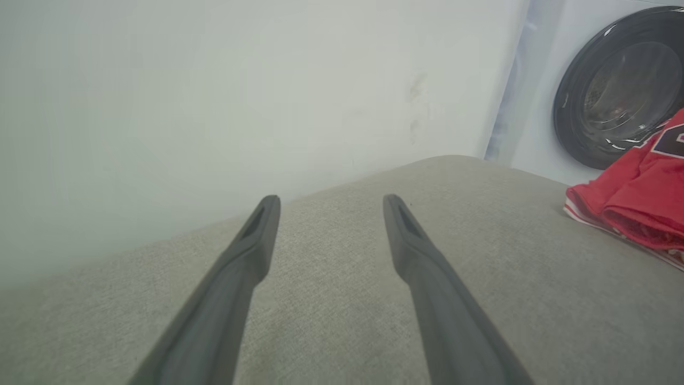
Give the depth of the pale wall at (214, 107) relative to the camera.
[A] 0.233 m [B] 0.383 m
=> [B]
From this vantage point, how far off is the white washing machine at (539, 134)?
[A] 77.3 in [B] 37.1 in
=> [B]
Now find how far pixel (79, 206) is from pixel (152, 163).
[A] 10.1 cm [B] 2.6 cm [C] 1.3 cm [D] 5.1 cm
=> [A]
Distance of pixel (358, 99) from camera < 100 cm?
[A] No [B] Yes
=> [B]
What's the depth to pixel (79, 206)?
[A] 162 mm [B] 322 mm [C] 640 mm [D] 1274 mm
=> [B]
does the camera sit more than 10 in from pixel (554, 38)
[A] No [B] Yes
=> [B]
